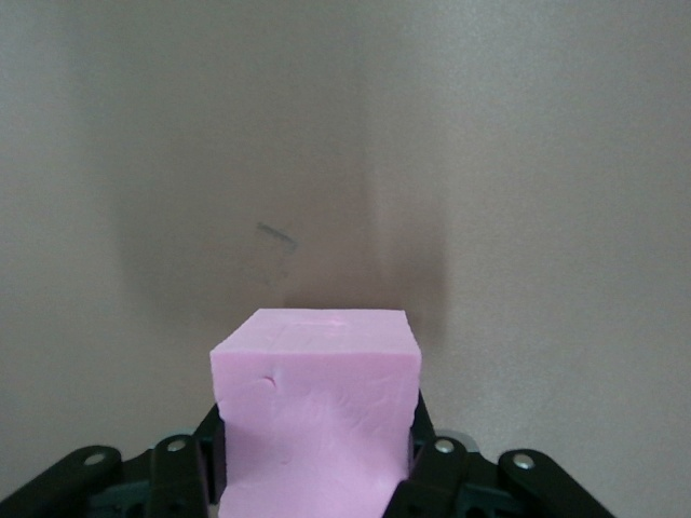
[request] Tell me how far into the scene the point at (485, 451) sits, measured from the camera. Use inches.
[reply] 7.2 inches
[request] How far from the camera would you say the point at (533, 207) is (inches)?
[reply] 6.8 inches
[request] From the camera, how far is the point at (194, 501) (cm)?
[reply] 8.6 centimetres
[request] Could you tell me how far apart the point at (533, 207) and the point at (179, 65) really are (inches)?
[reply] 6.5 inches
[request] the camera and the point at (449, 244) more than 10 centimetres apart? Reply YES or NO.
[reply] YES
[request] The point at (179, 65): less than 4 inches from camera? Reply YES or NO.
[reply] NO
